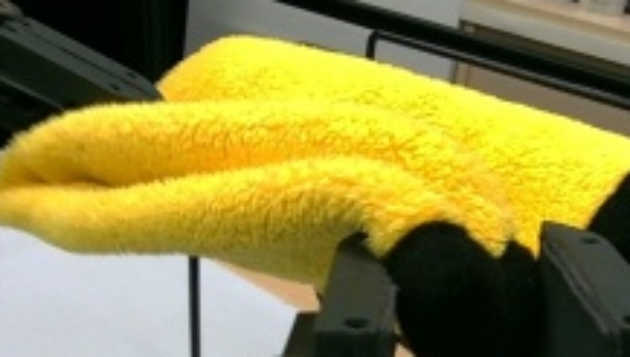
**Question:** depth of the cloth at column 349, row 178
**Answer:** 10.3 centimeters.

**Question:** Report the depth value at the spot at column 161, row 149.
**Answer:** 13.5 centimeters.

